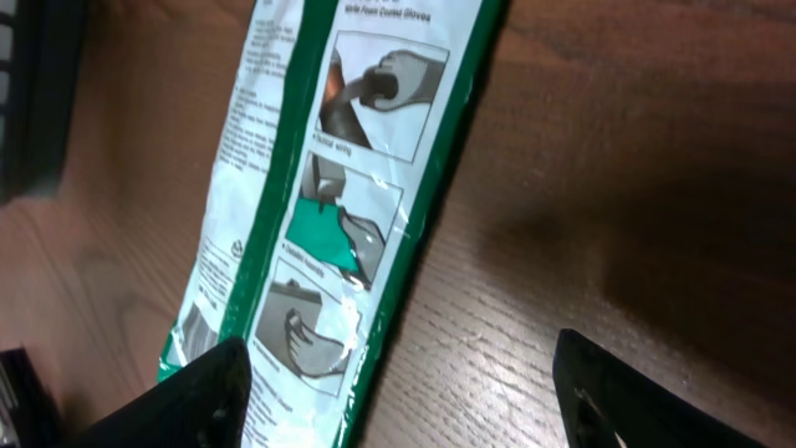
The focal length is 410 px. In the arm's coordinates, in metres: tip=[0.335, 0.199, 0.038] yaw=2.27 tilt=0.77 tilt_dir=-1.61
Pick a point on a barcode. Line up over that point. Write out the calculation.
Barcode: at (200, 336)
Going straight down, the gripper lands at: (480, 333)
Gap right in the image ~ -0.147 m
Gap up in the image ~ -0.018 m
Image right, in the arm's axes = (cos(yaw), sin(yaw)) = (cos(2.27), sin(2.27)) = (-0.644, 0.765)
Image up, in the arm's axes = (-sin(yaw), cos(yaw)) = (-0.765, -0.644)
Move = gap right * image right + gap up * image up = -0.147 * (-0.644, 0.765) + (-0.018) * (-0.765, -0.644) = (0.108, -0.101) m
Target = tip + move = (0.335, 0.199) + (0.108, -0.101) = (0.443, 0.098) m
Distance to move = sqrt(0.108**2 + (-0.101)**2) = 0.148 m
Lined up to begin with (within 0.02 m)? 0.148 >= 0.02, so no
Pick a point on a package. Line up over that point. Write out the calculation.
Package: at (352, 92)
Going straight down, the gripper lands at: (480, 333)
Gap right in the image ~ -0.042 m
Gap up in the image ~ 0.086 m
Image right, in the arm's axes = (cos(yaw), sin(yaw)) = (cos(2.27), sin(2.27)) = (-0.644, 0.765)
Image up, in the arm's axes = (-sin(yaw), cos(yaw)) = (-0.765, -0.644)
Move = gap right * image right + gap up * image up = -0.042 * (-0.644, 0.765) + 0.086 * (-0.765, -0.644) = (-0.039, -0.088) m
Target = tip + move = (0.335, 0.199) + (-0.039, -0.088) = (0.296, 0.111) m
Distance to move = sqrt((-0.039)**2 + (-0.088)**2) = 0.096 m
Lined up to begin with (within 0.02 m)? 0.096 >= 0.02, so no
